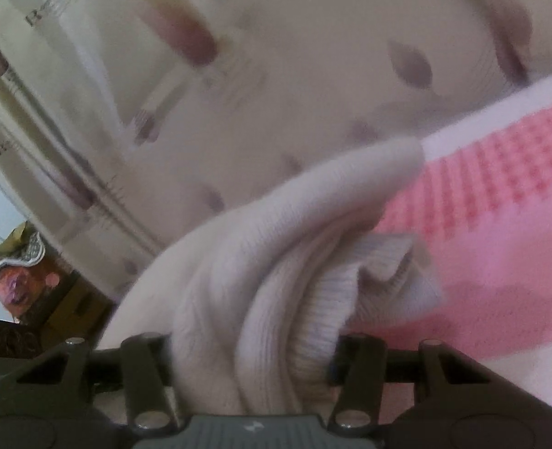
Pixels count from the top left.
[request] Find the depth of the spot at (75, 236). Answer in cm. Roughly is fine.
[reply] The camera is 104 cm from the spot at (75, 236).
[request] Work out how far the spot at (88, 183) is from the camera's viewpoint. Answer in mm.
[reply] Roughly 764 mm from the viewpoint.
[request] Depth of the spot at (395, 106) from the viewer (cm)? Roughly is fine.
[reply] Around 46 cm.
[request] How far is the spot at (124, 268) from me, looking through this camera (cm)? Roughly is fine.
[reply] 111 cm, roughly.
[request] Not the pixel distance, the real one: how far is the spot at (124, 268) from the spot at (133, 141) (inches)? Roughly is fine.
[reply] My estimate is 23 in.
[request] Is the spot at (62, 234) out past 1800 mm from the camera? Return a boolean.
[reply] false
